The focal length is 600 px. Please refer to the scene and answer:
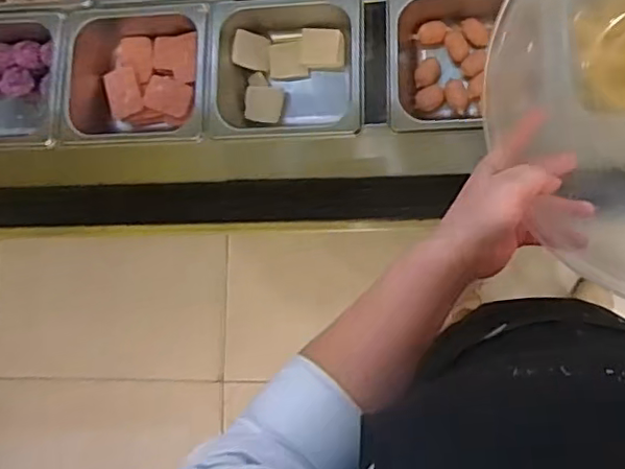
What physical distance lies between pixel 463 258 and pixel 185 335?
156.4cm

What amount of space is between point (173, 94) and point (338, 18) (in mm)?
219

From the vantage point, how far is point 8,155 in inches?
29.52

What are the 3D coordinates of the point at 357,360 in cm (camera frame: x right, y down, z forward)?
(3.3, 7.7, 40.3)

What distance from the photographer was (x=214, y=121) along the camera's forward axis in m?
0.686

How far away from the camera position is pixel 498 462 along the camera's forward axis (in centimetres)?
25.2

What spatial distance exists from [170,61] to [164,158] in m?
0.123

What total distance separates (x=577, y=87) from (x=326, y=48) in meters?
0.291

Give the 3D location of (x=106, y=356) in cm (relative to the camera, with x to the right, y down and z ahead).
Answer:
(-52.3, 30.4, 185.2)

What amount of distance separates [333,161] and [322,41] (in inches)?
7.19

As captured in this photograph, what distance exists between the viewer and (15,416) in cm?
179.2

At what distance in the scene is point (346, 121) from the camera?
0.636 metres

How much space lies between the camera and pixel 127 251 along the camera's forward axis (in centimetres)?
182.5

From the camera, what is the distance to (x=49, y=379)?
5.945 feet

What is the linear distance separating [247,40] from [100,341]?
132.7cm

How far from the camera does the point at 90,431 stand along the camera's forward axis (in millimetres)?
1873

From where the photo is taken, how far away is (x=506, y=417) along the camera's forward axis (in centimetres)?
27.3

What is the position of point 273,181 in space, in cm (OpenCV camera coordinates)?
(-4.3, -7.4, 80.0)
